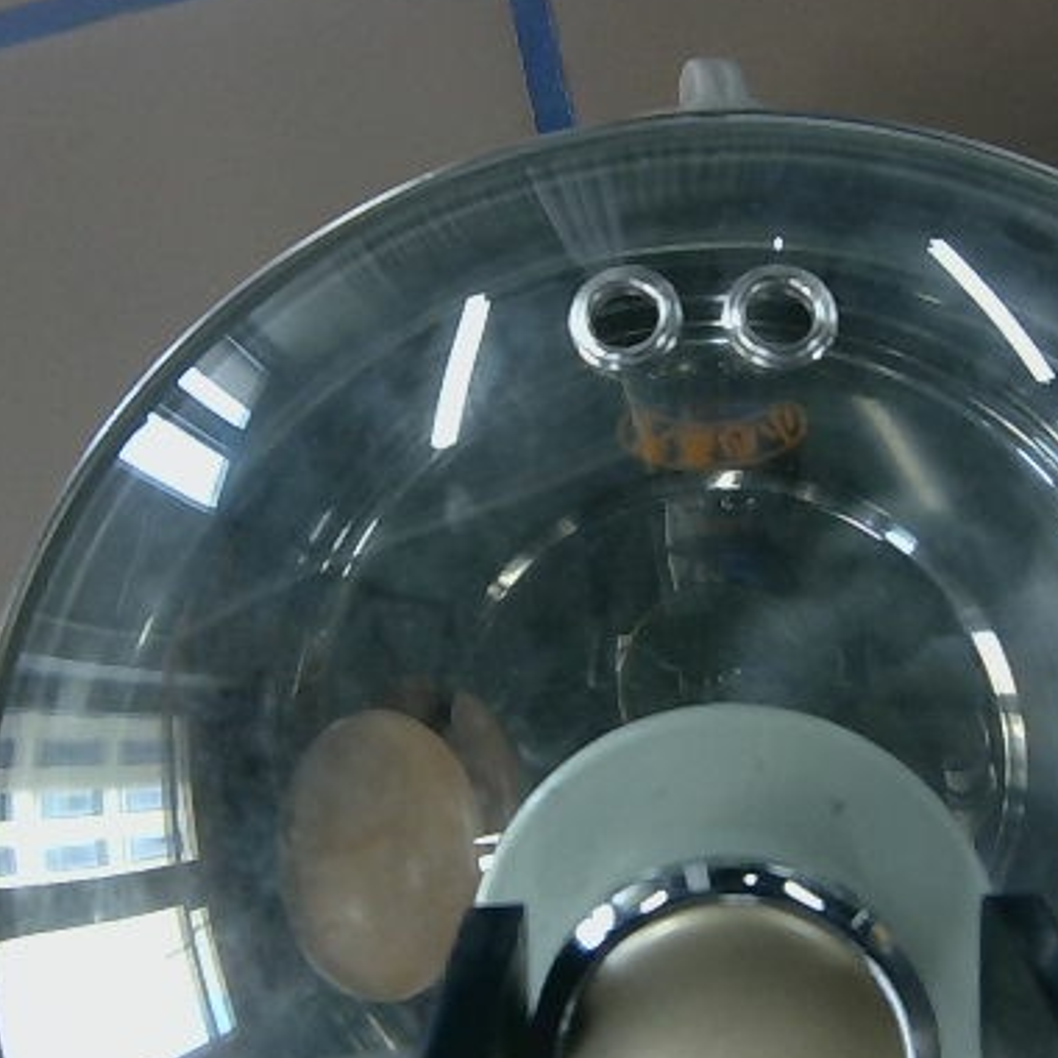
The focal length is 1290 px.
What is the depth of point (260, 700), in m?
0.216
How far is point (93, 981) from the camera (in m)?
0.204
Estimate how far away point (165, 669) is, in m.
0.207
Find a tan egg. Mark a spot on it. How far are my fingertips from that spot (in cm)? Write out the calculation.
Where the fingertips would meet: pixel (755, 968), depth ≈ 16.0 cm
Tan egg: pixel (382, 806), depth ≈ 22.2 cm
Forward = object depth − fingertip depth = 22.2 − 16.0 = 6.2 cm
Right of the fingertips ≈ -6.0 cm
Down from the fingertips ≈ -0.5 cm
Straight-line distance = √(forward² + right² + down²) = √(6.2² + (-6.0)² + (-0.5)²) = 8.6 cm
